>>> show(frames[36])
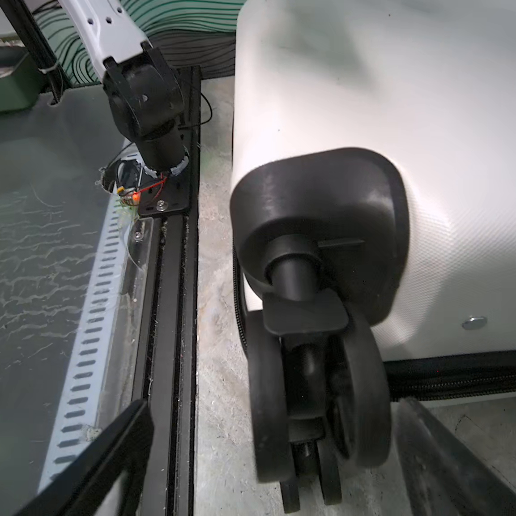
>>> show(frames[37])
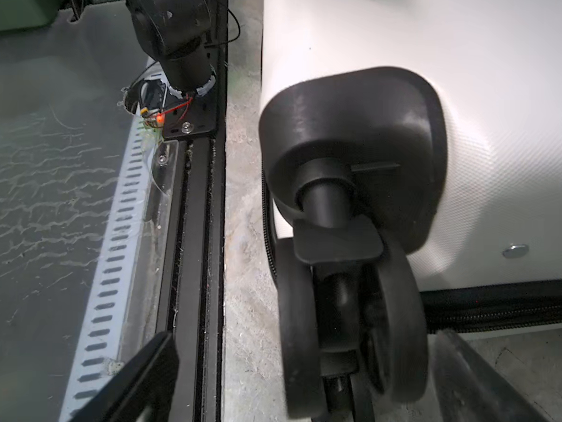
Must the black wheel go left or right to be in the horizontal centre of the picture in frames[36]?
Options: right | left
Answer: left
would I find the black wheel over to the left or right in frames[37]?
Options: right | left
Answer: right
